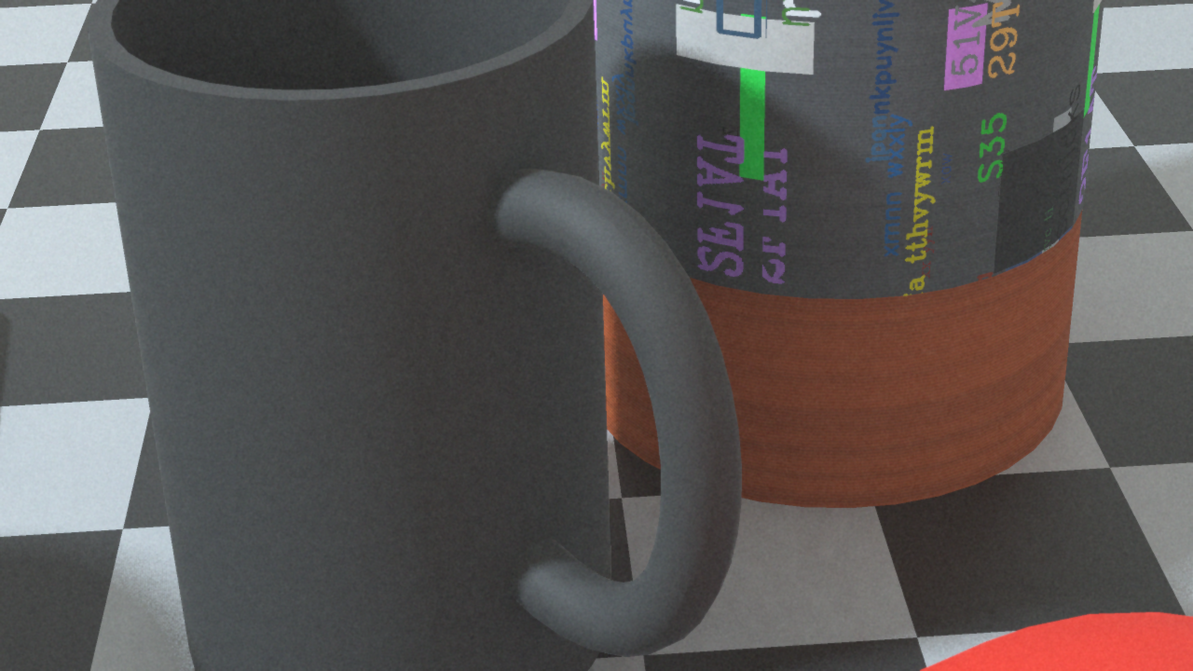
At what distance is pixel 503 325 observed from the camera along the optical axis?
26.3cm

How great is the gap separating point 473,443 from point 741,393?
0.08 m

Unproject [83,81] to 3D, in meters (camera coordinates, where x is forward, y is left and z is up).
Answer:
(0.508, 0.128, 0.063)

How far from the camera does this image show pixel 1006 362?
33.6 centimetres

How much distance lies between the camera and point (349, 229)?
248mm

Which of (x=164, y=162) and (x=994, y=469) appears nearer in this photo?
(x=164, y=162)

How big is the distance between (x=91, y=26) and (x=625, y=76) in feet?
0.30

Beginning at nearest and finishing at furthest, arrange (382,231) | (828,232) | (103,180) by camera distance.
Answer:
(382,231) < (828,232) < (103,180)

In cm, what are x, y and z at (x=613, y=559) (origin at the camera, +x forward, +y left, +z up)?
(32.9, -0.3, -3.6)

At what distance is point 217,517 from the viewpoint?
10.95 inches

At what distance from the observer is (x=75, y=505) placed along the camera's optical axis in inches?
13.66

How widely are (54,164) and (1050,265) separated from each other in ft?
0.79

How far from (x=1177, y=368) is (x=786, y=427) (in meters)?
0.09

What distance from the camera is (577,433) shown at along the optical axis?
0.931ft

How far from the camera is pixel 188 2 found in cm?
28.7

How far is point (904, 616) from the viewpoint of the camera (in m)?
0.31

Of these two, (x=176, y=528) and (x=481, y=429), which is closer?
(x=481, y=429)
